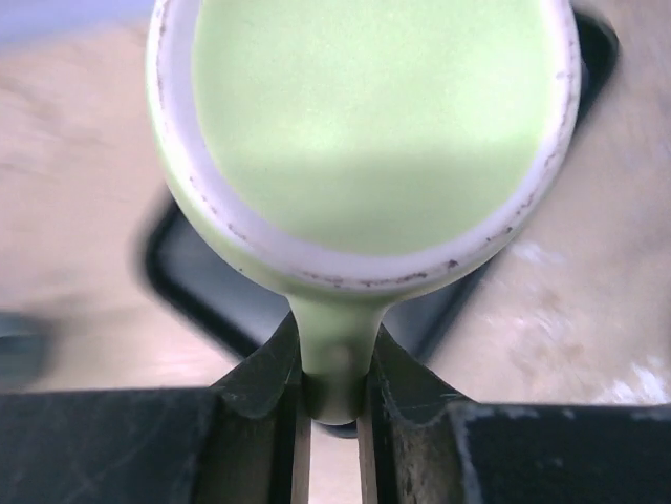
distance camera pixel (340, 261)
7.3 cm
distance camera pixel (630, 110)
31.6 cm
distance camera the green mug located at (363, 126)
7.5 cm
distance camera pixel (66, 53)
43.6 cm
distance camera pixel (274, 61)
7.4 cm
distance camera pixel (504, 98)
7.6 cm
